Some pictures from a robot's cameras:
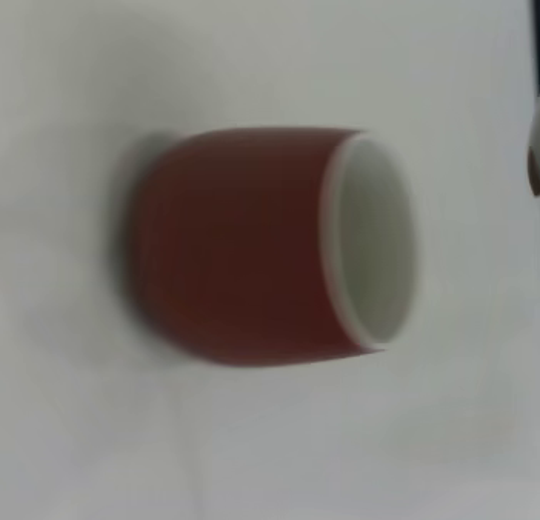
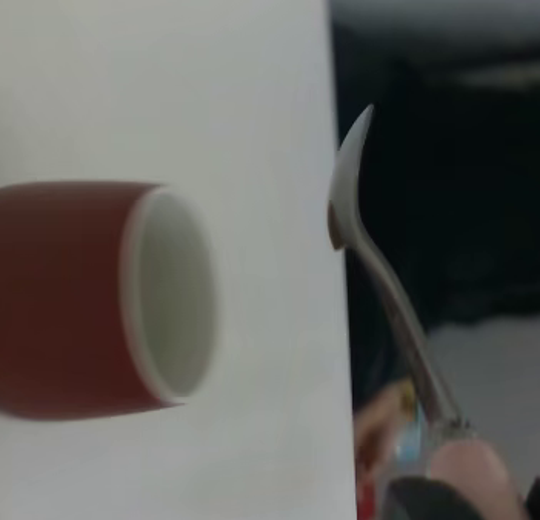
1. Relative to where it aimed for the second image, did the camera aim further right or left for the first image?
left
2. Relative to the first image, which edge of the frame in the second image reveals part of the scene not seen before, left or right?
right
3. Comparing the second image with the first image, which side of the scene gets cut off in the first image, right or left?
right
